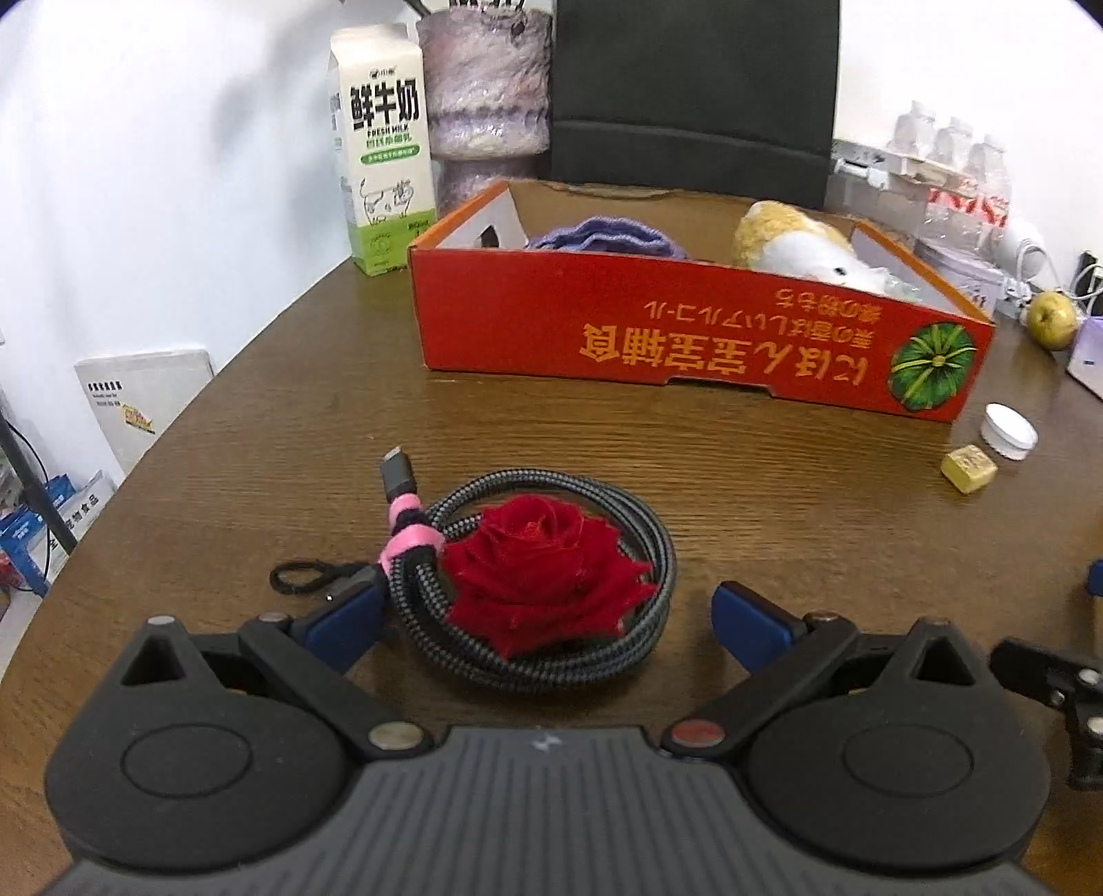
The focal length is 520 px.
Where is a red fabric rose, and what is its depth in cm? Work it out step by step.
Position in the image: (545, 573)
Endpoints: (455, 589), (624, 552)
Size in pixels = sqrt((624 - 455)^2 + (589 - 552)^2) = 173 px
Actual size ≈ 4.7 cm
Depth = focal length * actual size / size in pixels = 520 * 4.7 / 173 = 14.1 cm
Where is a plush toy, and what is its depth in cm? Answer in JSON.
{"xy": [800, 249], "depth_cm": 24.5}
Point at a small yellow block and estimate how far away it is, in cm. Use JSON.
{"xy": [969, 469], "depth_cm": 19.4}
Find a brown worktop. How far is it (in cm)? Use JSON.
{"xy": [276, 414], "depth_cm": 25.0}
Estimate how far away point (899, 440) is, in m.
0.230
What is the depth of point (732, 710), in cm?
6.5
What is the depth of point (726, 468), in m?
0.213
